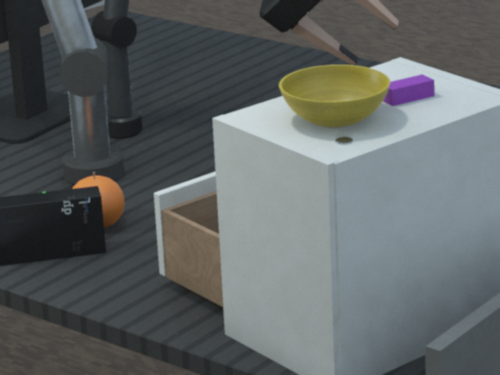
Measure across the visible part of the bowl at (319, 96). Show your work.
Actual size ≈ 12.4 cm
Edge pixels: (282, 96), (385, 96)
Apparent size = 385 - 282 = 103 px
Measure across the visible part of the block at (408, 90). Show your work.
Actual size ≈ 3.0 cm
Edge pixels: (405, 78), (411, 100)
Apparent size = √((411 - 405)² + (100 - 78)²) = 23 px
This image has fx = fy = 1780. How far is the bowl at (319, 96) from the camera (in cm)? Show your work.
Depth = focal length · actual size / apparent size = 1780 · 12.4 / 103 = 214.3 cm
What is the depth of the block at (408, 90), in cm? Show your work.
Depth = focal length · actual size / apparent size = 1780 · 3.0 / 23 = 232.2 cm
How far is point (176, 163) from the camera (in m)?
2.885
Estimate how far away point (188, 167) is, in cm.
286.7
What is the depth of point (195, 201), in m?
2.441
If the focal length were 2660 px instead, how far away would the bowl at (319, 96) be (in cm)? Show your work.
Depth = focal length · actual size / apparent size = 2660 · 12.4 / 103 = 320.2 cm
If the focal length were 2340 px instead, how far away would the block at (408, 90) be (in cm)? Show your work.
Depth = focal length · actual size / apparent size = 2340 · 3.0 / 23 = 305.2 cm
